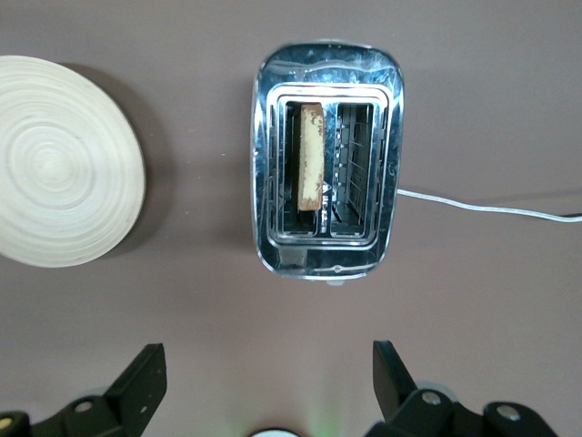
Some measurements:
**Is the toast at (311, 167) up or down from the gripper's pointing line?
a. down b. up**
b

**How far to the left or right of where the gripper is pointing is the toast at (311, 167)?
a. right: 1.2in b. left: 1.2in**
a

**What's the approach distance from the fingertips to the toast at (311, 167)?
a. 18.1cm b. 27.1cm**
a

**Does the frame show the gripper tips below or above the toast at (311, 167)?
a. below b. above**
a

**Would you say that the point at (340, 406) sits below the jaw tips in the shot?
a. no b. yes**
b

